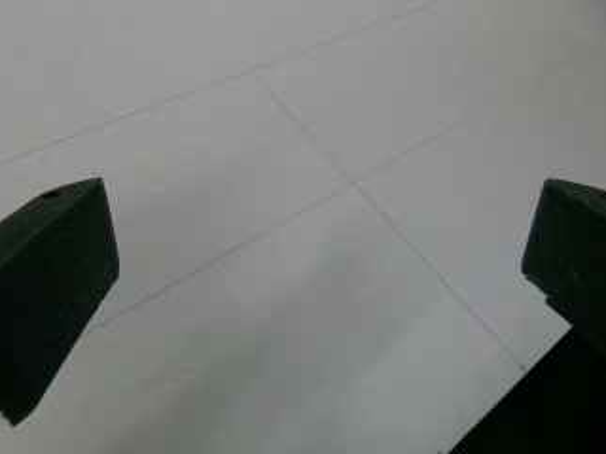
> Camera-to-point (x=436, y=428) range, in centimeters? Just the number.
14.9
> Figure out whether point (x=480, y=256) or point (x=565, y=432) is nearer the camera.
point (x=565, y=432)
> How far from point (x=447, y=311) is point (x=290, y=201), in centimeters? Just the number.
8.3
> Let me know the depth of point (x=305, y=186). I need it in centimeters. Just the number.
19.6
